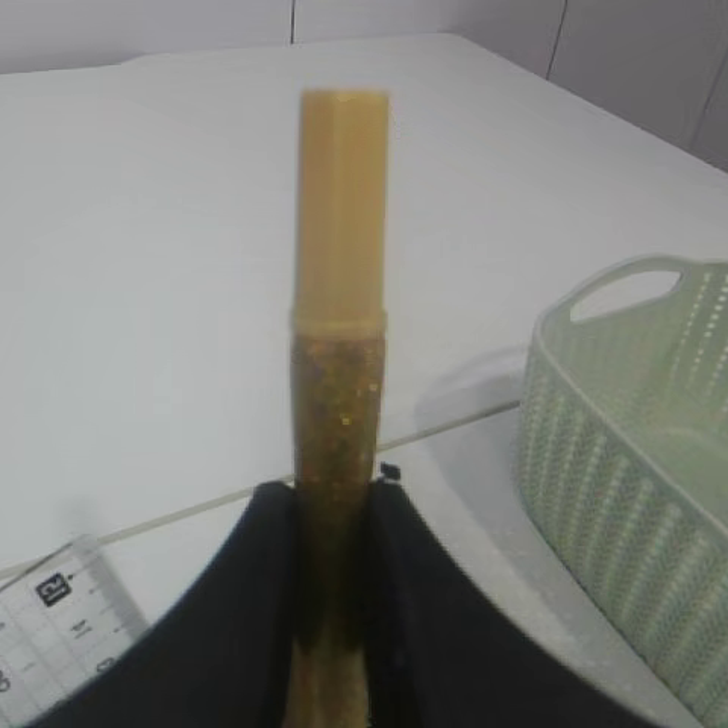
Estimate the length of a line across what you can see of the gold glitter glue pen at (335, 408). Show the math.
Actual size ≈ 1.3 cm
Opposite edges: (291, 407), (379, 409)
Size in pixels = √((379 − 291)² + (409 − 407)²) = 88 px
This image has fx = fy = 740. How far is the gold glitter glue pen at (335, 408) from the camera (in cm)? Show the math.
Depth = focal length × actual size / size in pixels = 740 × 1.3 / 88 = 10.9 cm
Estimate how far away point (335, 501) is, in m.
0.108
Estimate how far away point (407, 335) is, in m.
0.440
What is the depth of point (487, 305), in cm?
47.2
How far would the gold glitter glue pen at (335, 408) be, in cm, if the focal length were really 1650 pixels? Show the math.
Depth = focal length × actual size / size in pixels = 1650 × 1.3 / 88 = 24.4 cm
